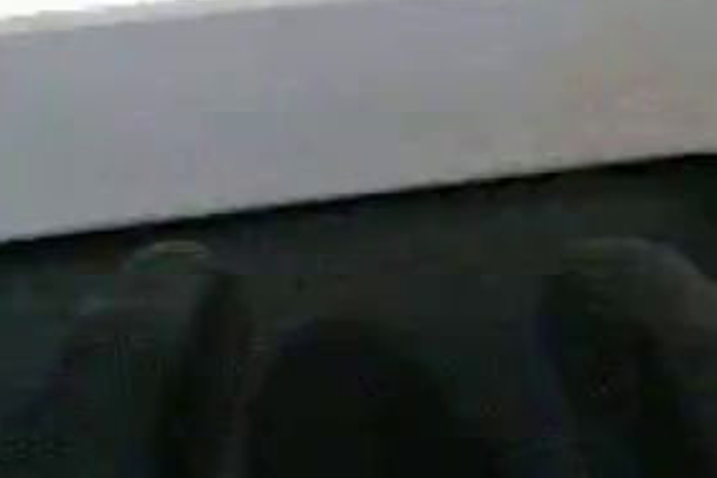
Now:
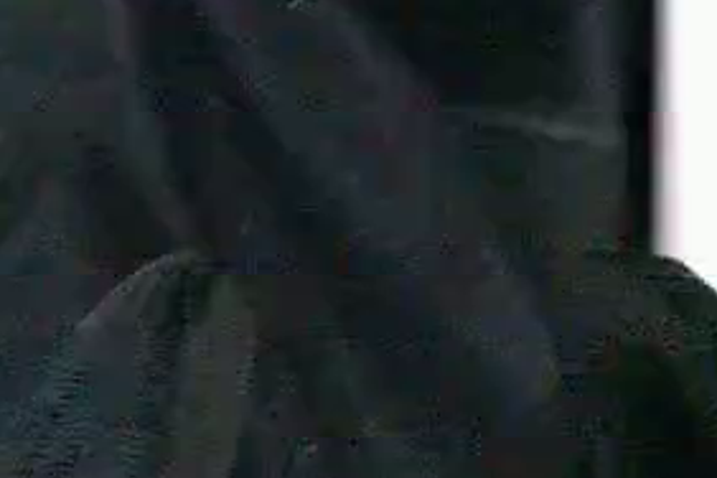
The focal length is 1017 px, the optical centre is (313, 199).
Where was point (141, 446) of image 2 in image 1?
on the gripper
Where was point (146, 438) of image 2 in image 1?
on the gripper
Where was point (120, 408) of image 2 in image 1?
on the gripper
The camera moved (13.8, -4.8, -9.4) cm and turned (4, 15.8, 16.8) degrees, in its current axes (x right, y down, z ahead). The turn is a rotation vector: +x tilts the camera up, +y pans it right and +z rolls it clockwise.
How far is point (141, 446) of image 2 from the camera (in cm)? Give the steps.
In image 1: it moves with the camera, so can't triangulate
Depth by eye: about 7.8 cm
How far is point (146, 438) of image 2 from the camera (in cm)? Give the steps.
In image 1: it moves with the camera, so can't triangulate
Depth by eye: about 7.9 cm
